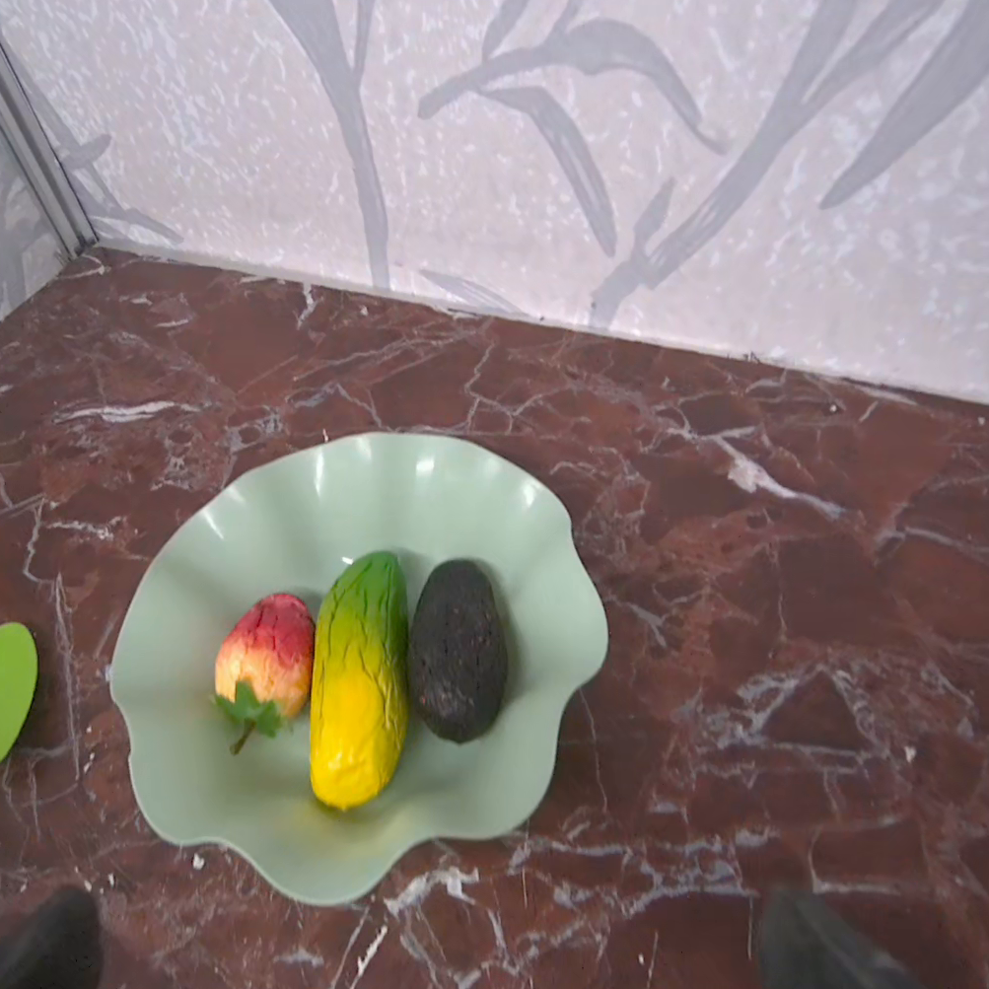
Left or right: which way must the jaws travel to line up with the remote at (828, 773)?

Not in view

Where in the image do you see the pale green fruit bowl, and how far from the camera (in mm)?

(319, 515), 388 mm

